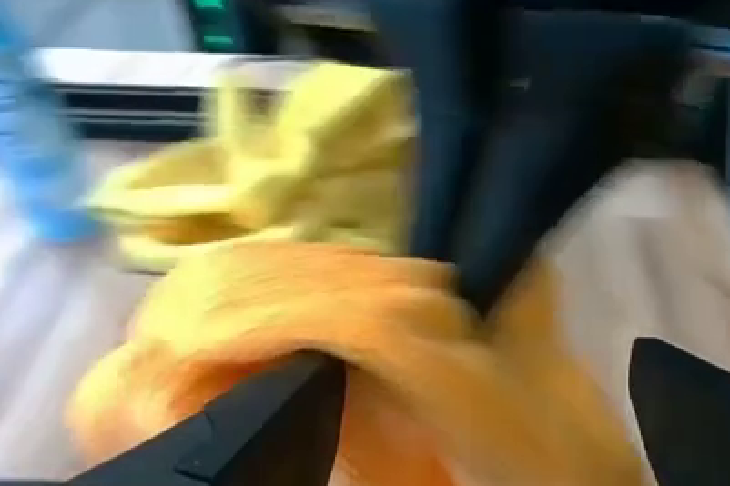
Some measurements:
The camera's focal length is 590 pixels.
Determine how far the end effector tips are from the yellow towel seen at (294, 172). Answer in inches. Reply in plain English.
Straight-line range from the fingertips to the yellow towel seen at (294, 172): 11.4 inches.
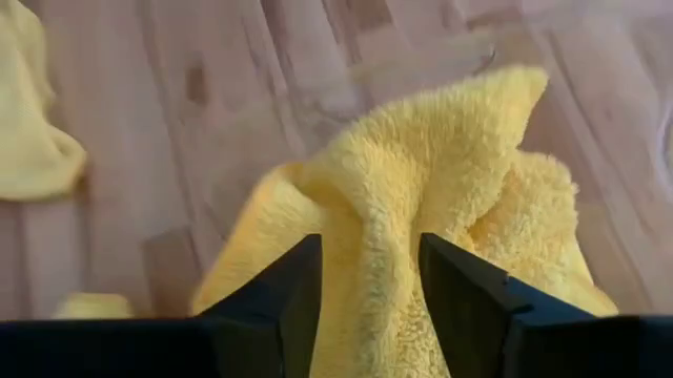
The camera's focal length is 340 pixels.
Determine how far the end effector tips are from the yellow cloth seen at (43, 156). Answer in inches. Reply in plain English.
Straight-line range from the fingertips to the yellow cloth seen at (43, 156): 10.6 inches.
